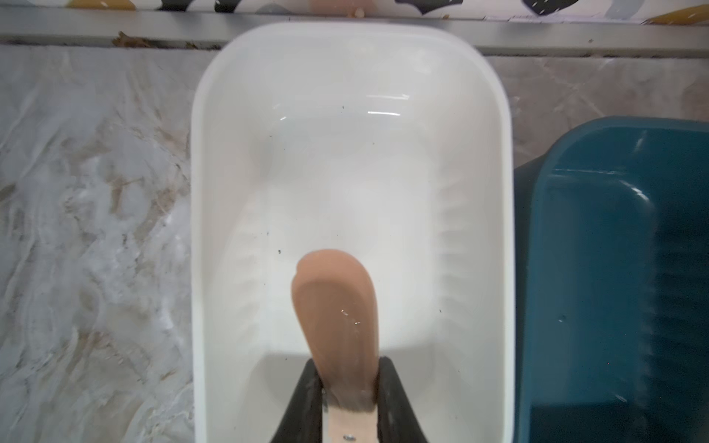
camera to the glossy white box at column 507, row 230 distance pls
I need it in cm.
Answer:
12 cm.
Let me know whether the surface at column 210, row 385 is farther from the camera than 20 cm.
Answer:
No.
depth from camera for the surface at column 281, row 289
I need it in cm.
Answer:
18 cm.
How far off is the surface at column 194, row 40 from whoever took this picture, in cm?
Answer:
20 cm.
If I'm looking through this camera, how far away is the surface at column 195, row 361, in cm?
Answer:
12 cm.
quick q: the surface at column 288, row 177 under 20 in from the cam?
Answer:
Yes.
